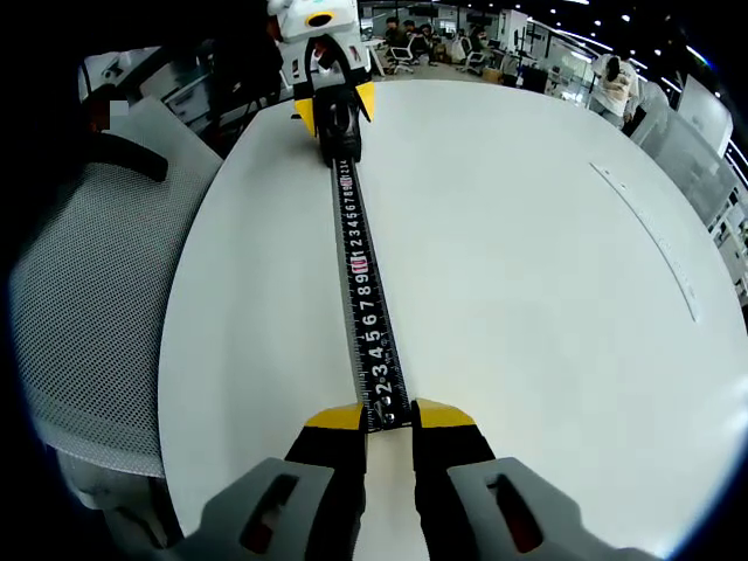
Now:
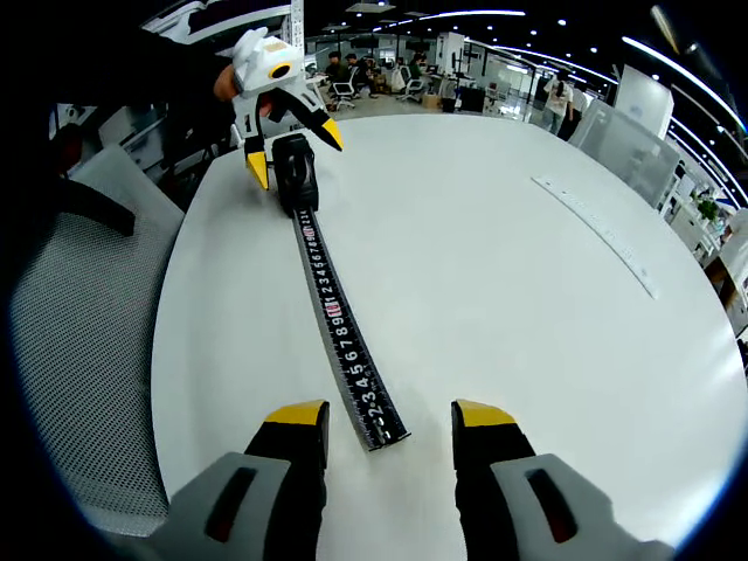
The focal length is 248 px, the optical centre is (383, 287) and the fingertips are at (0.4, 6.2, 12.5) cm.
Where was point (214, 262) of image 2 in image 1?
[245, 207]
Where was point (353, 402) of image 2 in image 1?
[361, 374]
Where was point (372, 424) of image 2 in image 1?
[377, 403]
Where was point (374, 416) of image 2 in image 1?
[381, 393]
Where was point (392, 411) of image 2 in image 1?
[401, 392]
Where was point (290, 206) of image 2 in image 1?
[330, 155]
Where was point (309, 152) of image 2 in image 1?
[354, 102]
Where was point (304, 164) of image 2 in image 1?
[347, 113]
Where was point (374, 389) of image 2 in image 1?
[387, 362]
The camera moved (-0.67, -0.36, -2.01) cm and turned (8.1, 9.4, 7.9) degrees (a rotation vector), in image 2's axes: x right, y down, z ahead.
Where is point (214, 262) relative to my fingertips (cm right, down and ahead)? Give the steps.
In image 1: (245, 207)
Lens distortion: too large to triangulate
Depth by eye ≈ 22.9 cm
Right of the camera ≈ -18.7 cm
Down from the camera ≈ -2.8 cm
From the fingertips = (right, down, depth) − fingertips = (-18.7, -2.8, 22.9) − (0.4, 6.2, 12.5) = (-19.1, -9.0, 10.4) cm
Between the fingers? no
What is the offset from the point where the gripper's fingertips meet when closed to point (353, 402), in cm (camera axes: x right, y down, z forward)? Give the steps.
In image 1: (361, 374)
Lens distortion: too large to triangulate
Depth by eye ≈ 13.7 cm
Right of the camera ≈ -1.8 cm
Down from the camera ≈ 6.9 cm
From the fingertips = (right, down, depth) − fingertips = (-1.8, 6.9, 13.7) − (0.4, 6.2, 12.5) = (-2.2, 0.7, 1.2) cm
Between the fingers? maybe
